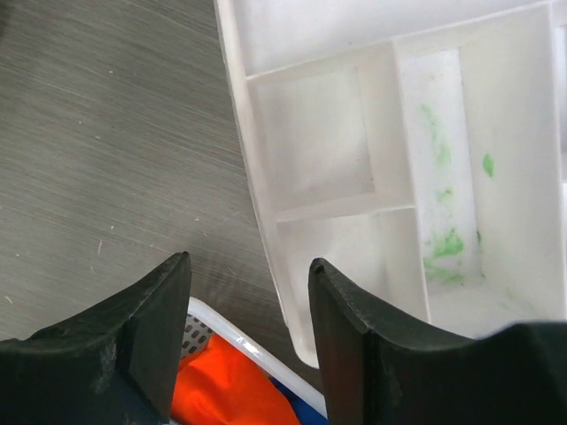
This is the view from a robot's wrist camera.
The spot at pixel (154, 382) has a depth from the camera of nine centimetres.
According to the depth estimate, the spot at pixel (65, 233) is thirty-eight centimetres from the camera.
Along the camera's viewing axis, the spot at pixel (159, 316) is ten centimetres out.
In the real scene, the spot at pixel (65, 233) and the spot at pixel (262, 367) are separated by twenty-four centimetres, point to point.
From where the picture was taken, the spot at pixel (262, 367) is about thirty-one centimetres away.
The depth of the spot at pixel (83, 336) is seven centimetres.
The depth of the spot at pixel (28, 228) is thirty-seven centimetres.
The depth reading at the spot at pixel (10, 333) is thirty-nine centimetres.
